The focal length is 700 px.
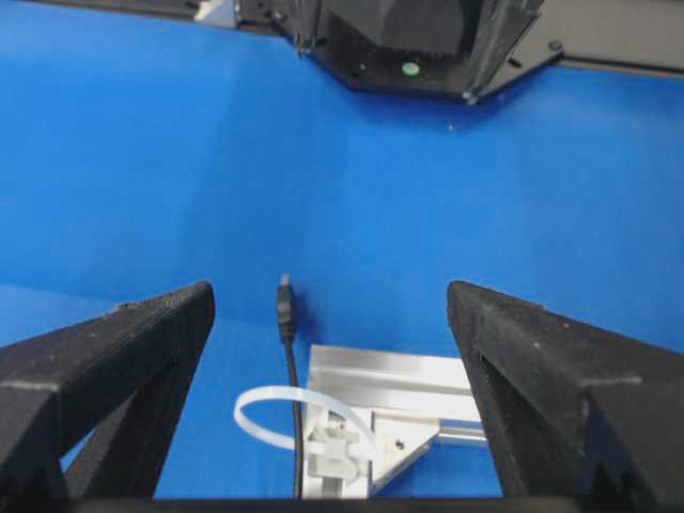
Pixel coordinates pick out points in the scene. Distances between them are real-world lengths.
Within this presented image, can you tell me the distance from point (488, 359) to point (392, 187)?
273 millimetres

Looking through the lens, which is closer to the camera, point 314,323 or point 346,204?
point 314,323

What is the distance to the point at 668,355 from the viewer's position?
0.092 metres

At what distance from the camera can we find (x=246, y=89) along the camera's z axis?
43.2cm

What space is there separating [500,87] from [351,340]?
7.74 inches

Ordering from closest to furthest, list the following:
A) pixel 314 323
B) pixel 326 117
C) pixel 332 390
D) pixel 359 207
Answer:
pixel 332 390
pixel 314 323
pixel 359 207
pixel 326 117

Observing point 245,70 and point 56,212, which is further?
point 245,70

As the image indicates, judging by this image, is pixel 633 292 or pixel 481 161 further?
pixel 481 161

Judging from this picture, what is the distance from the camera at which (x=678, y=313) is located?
0.355 metres

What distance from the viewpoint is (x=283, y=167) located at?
0.397m

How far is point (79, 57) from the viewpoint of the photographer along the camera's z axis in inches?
17.31

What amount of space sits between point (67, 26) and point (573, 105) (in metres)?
0.333

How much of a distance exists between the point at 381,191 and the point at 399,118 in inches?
2.40

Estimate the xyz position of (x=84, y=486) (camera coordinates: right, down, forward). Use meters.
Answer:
(-0.039, 0.034, 0.107)

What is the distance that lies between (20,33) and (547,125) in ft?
1.122

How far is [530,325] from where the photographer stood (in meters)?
0.109

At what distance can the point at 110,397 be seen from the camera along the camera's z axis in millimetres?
97

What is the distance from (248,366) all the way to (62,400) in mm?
244

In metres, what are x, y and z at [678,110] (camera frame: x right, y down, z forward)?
(0.219, -0.100, 0.446)

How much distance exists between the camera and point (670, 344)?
344 millimetres

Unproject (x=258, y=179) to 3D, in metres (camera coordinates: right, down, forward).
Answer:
(-0.045, -0.049, 0.390)

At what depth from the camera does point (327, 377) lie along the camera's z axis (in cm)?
28.7

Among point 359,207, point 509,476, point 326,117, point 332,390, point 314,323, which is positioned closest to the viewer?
point 509,476
